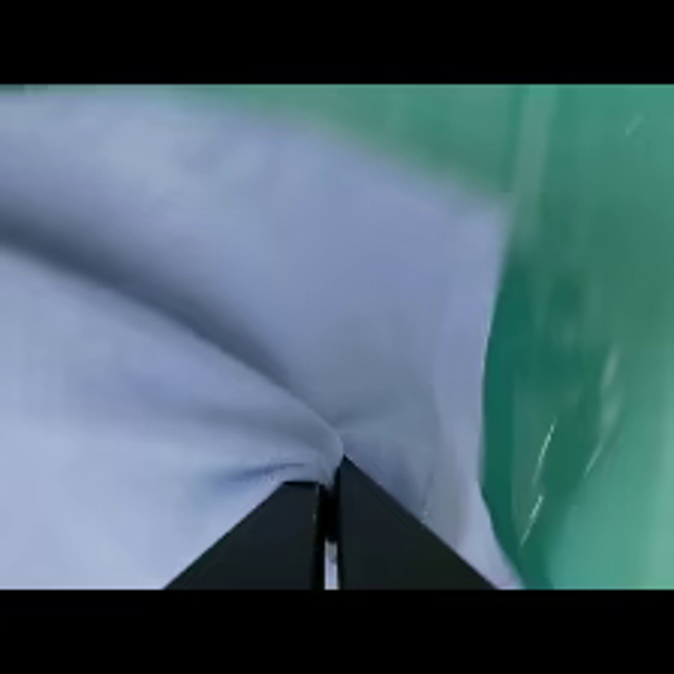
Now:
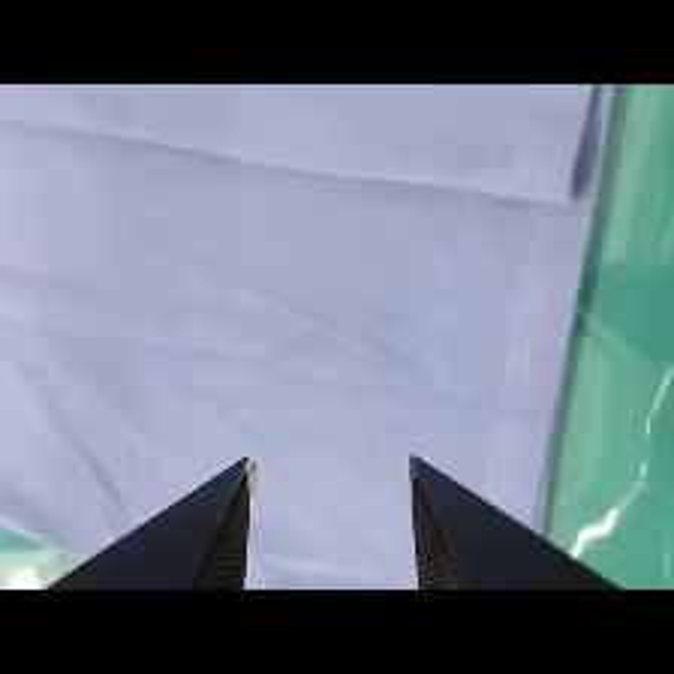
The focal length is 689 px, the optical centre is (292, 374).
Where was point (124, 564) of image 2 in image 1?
on the gripper
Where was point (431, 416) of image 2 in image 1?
hidden
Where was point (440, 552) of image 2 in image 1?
on the gripper
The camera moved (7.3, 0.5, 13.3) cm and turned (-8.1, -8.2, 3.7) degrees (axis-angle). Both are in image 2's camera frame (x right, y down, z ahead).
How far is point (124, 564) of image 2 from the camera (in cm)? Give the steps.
Same point in image 1: it moves with the camera, so can't triangulate
Estimated depth ≈ 11.0 cm
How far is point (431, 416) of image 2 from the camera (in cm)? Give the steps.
Same point in image 1: hidden, so can't triangulate
Estimated depth ≈ 29.7 cm
